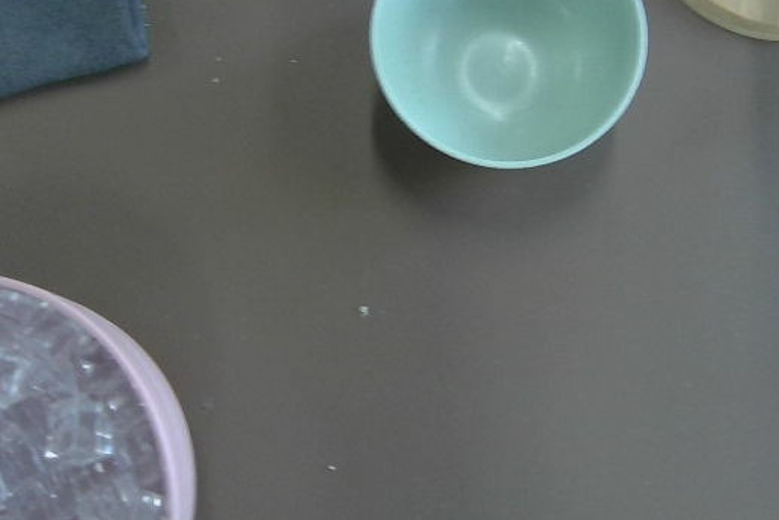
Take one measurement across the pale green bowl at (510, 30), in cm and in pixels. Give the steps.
Physical size ≈ 13.4 cm
Edges: (373, 51), (646, 23)
Size in the image = √((646 - 373)² + (51 - 23)²) = 274 px
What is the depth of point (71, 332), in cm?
31.6
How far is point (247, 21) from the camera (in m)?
0.410
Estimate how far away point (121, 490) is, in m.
0.314
